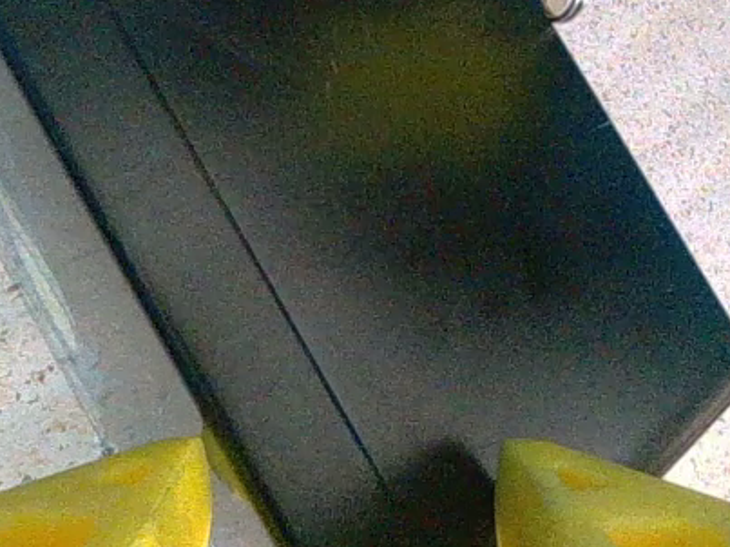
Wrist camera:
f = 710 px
- What's the spatial distance between the surface at (576, 247) and the surface at (319, 98), in inches? Tell me briefly.
- approx 1.8 inches
- quick check: the surface at (625, 285) or the surface at (13, 359) closer to cam? Tell me briefly.
- the surface at (625, 285)
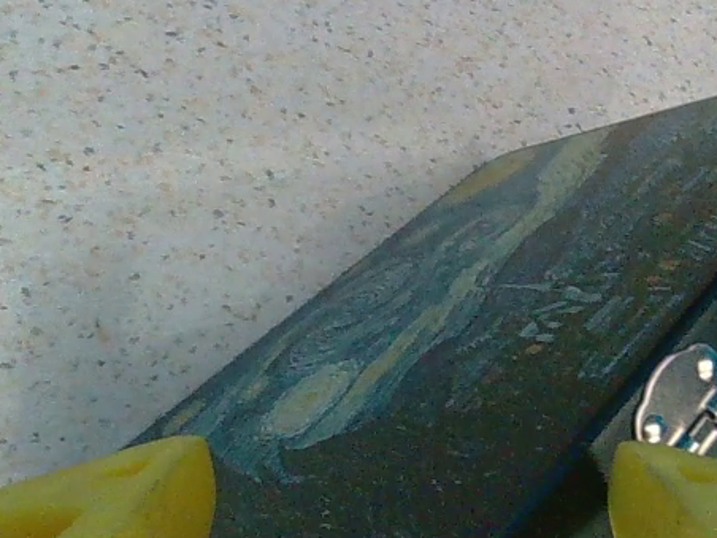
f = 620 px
- What's the spatial distance between the surface at (381, 303) and the swirl-painted lid seen at (449, 327), in inches? Tell me briefly.
- approx 1.9 inches
- quick check: the small silver hasp seen at (682, 399) or the swirl-painted lid seen at (449, 327) closer to cam? Tell me briefly.
- the small silver hasp
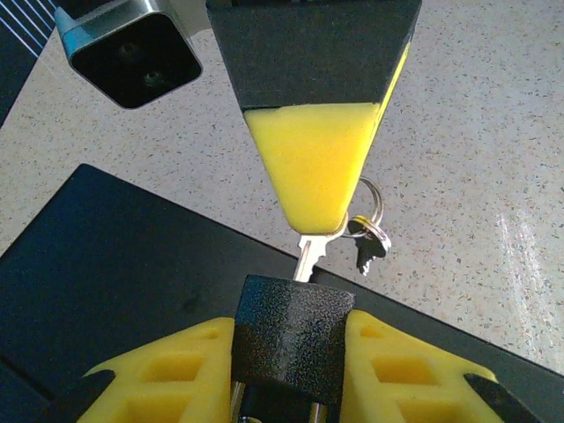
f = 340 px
- What's the spatial distance between the padlock seen at (291, 339) and the surface at (154, 205), in inches? Tell me briefly.
- approx 3.1 inches
- quick check: the surface at (456, 45) or the key seen at (308, 255) closer to cam? Tell me briefly.
- the key seen at (308, 255)
